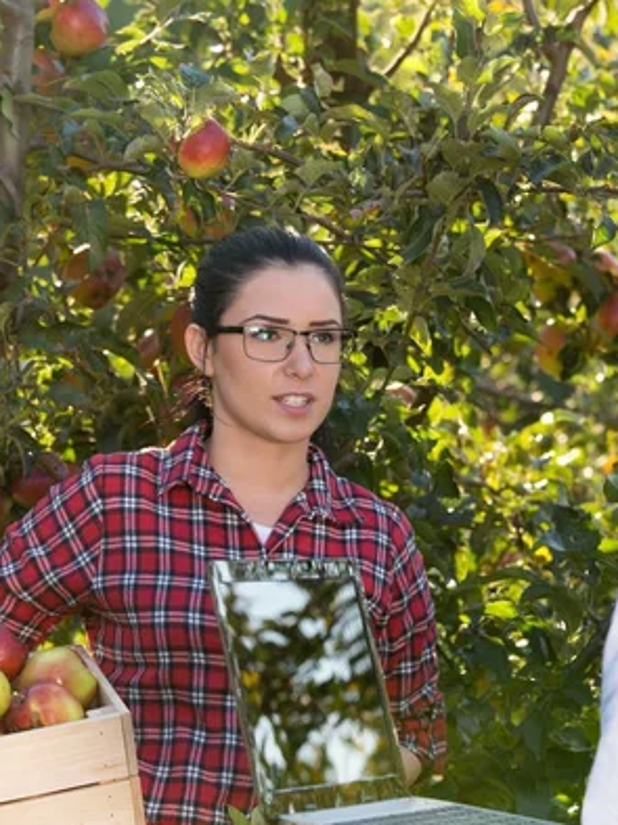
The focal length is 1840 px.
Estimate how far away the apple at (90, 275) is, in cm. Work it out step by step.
Edge pixels: (63, 275), (126, 275)
Actual span ≈ 10.8 cm
Span in pixels = 126 − 63 = 63 px
Distance from the camera = focal length × actual span / span in pixels = 1840 × 10.8 / 63 = 315.4 cm
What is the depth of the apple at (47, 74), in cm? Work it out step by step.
Edge pixels: (43, 48), (43, 94)
Actual span ≈ 7.6 cm
Span in pixels = 94 − 48 = 46 px
Distance from the camera = focal length × actual span / span in pixels = 1840 × 7.6 / 46 = 304.0 cm
